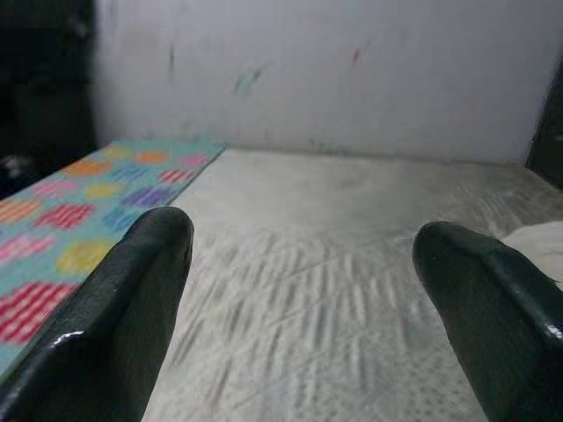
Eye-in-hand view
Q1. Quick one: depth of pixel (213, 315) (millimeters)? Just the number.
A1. 648

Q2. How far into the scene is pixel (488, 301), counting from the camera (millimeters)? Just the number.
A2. 71

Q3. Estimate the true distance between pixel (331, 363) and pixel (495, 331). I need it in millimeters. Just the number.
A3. 535

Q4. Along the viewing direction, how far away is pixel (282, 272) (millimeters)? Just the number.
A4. 770

